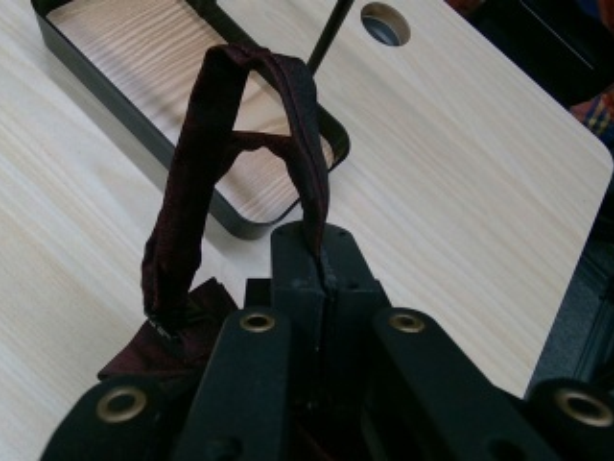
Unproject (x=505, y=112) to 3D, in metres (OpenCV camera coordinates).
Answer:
(0.176, -0.105, 0.386)

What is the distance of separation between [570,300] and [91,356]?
1262mm

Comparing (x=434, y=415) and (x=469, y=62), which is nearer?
(x=434, y=415)

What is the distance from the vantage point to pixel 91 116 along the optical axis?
24.6 centimetres

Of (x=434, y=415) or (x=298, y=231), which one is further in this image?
(x=298, y=231)

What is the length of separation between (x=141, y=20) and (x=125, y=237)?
153mm

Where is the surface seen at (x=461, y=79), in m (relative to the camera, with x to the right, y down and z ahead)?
(0.136, -0.133, 0.380)

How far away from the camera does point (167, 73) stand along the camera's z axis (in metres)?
0.267

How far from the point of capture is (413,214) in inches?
12.21

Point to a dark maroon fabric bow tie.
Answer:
(196, 202)

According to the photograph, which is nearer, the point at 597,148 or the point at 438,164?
the point at 438,164

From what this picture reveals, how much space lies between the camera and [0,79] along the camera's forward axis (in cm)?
23.4

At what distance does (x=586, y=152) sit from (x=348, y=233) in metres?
0.392

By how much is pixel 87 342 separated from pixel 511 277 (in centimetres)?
29.0

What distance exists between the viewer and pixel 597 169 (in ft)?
1.325

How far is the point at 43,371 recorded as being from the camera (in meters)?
0.194

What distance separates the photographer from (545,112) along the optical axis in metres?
0.407

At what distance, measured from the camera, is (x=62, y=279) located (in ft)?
0.692
